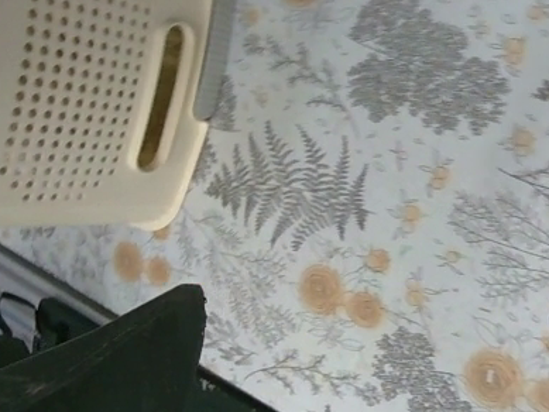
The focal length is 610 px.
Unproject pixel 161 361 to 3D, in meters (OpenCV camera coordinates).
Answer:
(-0.022, 0.031, 0.125)

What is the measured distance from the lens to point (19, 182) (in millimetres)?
445

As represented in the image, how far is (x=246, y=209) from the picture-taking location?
0.517 metres

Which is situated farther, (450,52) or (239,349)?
(239,349)

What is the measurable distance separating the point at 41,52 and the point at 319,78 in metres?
0.187

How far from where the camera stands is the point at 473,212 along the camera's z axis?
0.399 metres

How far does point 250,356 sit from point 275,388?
0.035 metres

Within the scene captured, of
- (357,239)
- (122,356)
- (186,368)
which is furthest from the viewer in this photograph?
(357,239)

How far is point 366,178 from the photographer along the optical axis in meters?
0.447

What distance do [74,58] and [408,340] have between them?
301 mm

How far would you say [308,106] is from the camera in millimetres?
474

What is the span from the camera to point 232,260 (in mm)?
528

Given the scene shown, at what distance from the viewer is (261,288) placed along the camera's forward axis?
0.512 metres

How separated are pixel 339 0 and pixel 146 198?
0.226 meters

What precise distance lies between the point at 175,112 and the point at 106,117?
0.191ft

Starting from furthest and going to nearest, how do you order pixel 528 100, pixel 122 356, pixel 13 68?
pixel 13 68 > pixel 528 100 > pixel 122 356

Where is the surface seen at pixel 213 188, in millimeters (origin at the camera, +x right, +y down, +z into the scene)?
(-49, -15, 537)

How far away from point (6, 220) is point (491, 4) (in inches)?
14.30

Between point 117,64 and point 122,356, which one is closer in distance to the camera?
point 122,356

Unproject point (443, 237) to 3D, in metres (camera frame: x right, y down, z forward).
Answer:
(0.118, 0.022, 0.412)

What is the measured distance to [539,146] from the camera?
1.212 feet

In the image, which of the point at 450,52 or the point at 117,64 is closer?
the point at 450,52

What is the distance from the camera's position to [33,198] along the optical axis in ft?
1.509
